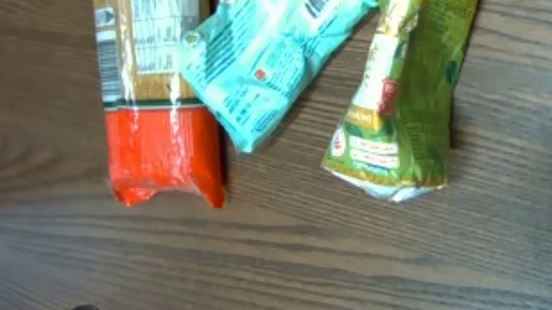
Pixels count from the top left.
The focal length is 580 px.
**Point x=409, y=244 nearer to the lens than point x=273, y=275? (Y/N)**
Y

**Let me check the distance from point x=355, y=106 to point x=409, y=244.**
103 millimeters

**Could you work out the distance between point x=481, y=124 and point x=409, y=68?**
61 millimeters

**Range to point x=409, y=68?**
249 millimeters

**I'd like the distance from the camera to point x=481, y=124.**
283 millimeters

**distance from point x=273, y=275 to point x=483, y=111?**
170 millimeters

**how about point x=355, y=106, is it farther than 120 millimeters from the camera
(Y/N)**
Y

